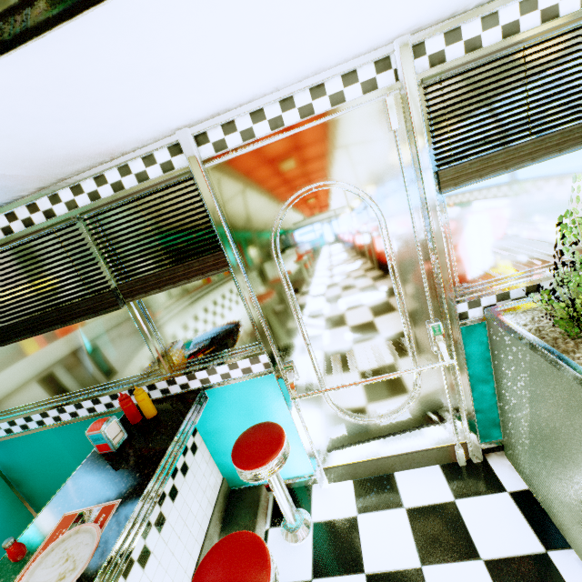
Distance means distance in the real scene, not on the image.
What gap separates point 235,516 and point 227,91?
275 centimetres

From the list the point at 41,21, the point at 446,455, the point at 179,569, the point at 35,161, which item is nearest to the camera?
the point at 41,21

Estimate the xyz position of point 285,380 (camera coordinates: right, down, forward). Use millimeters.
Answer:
(-41, 622, 2021)

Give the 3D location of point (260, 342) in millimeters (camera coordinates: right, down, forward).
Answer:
(-210, 354, 2006)

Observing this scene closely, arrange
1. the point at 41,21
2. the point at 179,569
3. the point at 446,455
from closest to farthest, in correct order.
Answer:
the point at 41,21
the point at 179,569
the point at 446,455

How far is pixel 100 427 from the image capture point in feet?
5.57

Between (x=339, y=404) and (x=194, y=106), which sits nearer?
(x=194, y=106)

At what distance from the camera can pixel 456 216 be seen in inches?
66.3

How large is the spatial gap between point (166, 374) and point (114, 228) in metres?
1.07

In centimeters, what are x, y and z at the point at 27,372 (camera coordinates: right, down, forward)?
(-206, 64, 228)

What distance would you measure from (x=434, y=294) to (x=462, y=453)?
1.24m

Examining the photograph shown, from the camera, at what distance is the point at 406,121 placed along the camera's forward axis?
4.95 ft

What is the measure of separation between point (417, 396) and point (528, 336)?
837 millimetres

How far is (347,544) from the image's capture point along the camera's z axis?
6.31 ft

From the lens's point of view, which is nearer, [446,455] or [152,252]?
[152,252]

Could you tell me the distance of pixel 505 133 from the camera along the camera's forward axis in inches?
57.0

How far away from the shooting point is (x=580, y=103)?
140 cm

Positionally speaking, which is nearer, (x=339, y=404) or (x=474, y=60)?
(x=474, y=60)

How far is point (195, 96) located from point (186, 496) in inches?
90.8

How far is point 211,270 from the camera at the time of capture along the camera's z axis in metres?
1.79

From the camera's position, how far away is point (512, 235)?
1.69 metres

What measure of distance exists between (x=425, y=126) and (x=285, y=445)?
1.97 meters

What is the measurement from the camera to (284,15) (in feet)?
3.02
